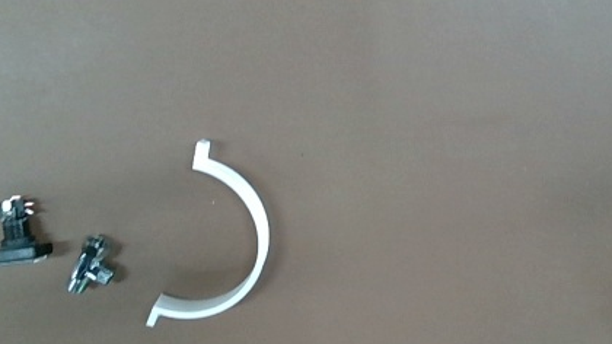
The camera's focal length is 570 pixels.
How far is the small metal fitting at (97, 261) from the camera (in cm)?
59.2
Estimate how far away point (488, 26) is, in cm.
52.2
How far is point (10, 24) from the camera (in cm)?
52.5
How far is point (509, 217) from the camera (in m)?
0.555
